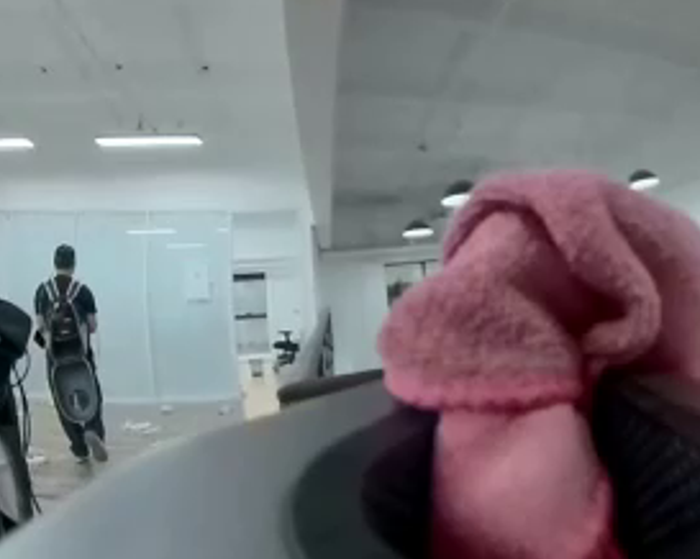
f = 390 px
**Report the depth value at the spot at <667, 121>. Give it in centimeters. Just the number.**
450.2

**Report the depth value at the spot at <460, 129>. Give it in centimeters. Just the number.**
522.2

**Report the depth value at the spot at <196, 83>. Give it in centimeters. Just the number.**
424.6

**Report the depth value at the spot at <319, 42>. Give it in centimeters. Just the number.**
137.5

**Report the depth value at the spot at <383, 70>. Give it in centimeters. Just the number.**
389.0

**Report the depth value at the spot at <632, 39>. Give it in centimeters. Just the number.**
278.4

